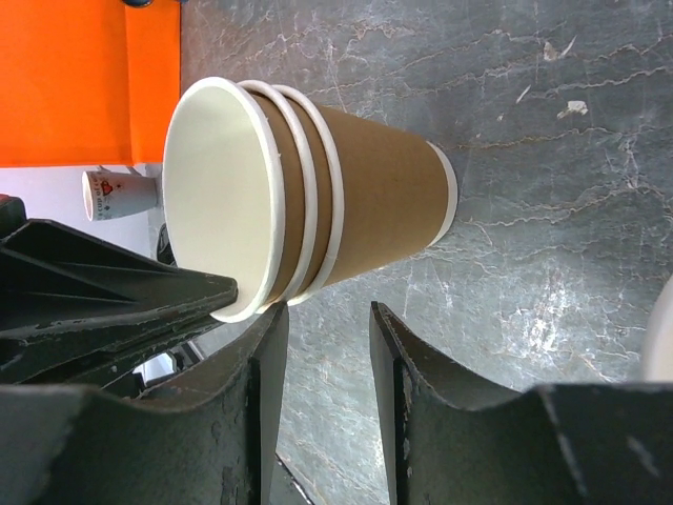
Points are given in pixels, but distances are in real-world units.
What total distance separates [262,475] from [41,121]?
455 mm

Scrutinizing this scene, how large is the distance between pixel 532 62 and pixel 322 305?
0.208 metres

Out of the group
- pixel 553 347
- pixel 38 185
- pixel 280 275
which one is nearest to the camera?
pixel 280 275

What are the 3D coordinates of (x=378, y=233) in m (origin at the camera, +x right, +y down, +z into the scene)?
(0.017, -0.008, 0.159)

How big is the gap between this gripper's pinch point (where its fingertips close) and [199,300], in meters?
0.050

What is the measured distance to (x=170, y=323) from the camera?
149mm

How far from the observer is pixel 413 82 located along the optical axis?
21.7 cm

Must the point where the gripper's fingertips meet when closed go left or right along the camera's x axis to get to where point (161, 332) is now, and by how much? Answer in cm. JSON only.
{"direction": "left", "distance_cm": 6.1}

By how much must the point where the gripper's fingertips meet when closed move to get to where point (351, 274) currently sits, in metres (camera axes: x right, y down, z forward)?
(0.009, -0.012, 0.019)

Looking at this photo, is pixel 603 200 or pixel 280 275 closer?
pixel 280 275

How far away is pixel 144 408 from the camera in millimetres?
42

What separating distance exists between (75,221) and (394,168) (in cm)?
67.6

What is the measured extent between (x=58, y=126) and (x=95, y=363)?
387 mm

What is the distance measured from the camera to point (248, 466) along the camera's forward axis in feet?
0.260

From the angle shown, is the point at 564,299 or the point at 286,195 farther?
the point at 564,299

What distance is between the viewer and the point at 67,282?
142 mm

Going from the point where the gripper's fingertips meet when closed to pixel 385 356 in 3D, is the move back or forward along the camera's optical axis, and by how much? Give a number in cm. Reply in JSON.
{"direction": "back", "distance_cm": 4.3}

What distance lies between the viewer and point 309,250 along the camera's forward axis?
0.134 metres

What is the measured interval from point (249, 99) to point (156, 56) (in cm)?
40.1

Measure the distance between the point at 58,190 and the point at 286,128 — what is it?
659mm

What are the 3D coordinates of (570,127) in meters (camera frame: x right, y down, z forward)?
(0.093, -0.050, 0.161)

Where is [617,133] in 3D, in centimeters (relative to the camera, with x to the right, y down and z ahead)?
(10.4, -4.4, 15.0)

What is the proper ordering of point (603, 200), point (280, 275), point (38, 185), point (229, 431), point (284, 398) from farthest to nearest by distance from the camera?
point (38, 185), point (284, 398), point (603, 200), point (280, 275), point (229, 431)

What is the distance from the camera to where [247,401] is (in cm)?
7.9

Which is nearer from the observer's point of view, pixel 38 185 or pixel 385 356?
pixel 385 356

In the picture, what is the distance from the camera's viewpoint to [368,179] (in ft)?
0.481

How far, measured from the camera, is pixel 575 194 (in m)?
0.164
